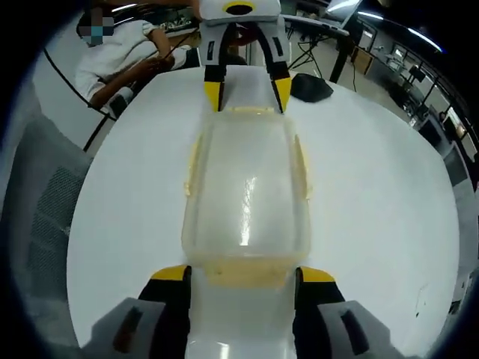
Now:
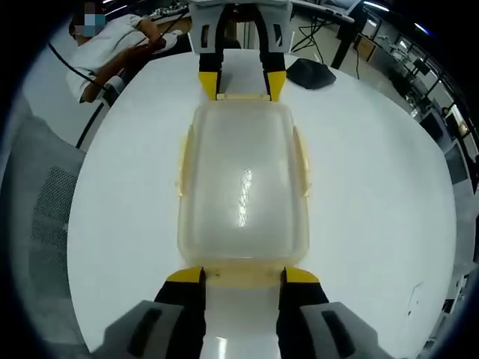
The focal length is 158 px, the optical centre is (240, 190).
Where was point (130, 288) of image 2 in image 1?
[130, 289]
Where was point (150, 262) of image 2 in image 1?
[152, 262]
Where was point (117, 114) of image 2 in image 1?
[125, 122]
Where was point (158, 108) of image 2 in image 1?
[166, 117]
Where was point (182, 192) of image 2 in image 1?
[190, 192]
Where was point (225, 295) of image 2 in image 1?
[229, 297]
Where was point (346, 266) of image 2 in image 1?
[350, 267]
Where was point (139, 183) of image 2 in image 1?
[146, 185]
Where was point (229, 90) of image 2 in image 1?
[233, 102]
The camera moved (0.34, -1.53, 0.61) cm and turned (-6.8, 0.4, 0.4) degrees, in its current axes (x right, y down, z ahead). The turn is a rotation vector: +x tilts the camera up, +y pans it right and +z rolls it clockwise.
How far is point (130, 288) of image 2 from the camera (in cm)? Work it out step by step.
Same point in image 1: (130, 289)
Lens distortion: too large to triangulate
Depth ≈ 11.3 cm
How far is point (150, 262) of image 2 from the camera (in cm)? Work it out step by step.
Same point in image 1: (152, 262)
Lens distortion: too large to triangulate
Depth ≈ 12.3 cm
